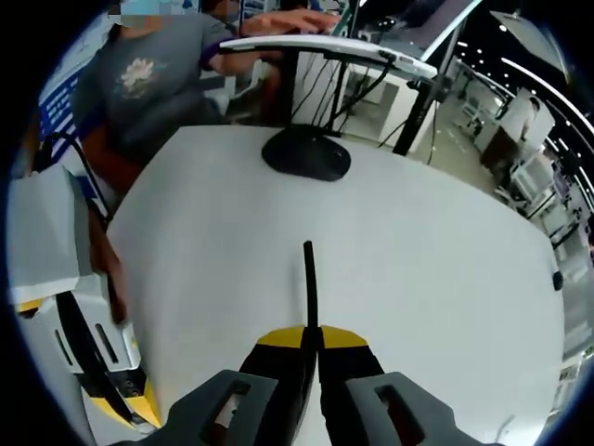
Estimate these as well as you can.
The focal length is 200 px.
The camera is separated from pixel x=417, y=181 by twenty-four centimetres.
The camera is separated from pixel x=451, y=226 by twenty-one centimetres.
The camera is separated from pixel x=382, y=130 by one hundred fifty centimetres.
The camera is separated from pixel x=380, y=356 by thirteen centimetres.
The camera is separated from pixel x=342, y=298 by fifteen centimetres.
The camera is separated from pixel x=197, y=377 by ten centimetres.
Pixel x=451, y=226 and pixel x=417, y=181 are eight centimetres apart.
